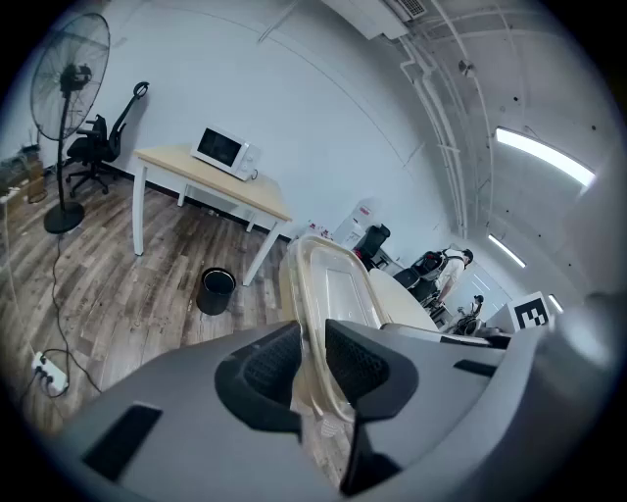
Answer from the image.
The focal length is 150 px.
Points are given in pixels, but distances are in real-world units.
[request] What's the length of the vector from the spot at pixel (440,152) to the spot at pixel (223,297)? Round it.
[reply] Approximately 4.3 m.
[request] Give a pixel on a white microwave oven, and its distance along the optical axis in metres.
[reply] (224,149), 0.8 m
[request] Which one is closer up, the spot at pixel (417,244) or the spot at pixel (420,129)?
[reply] Pretty sure it's the spot at pixel (420,129).
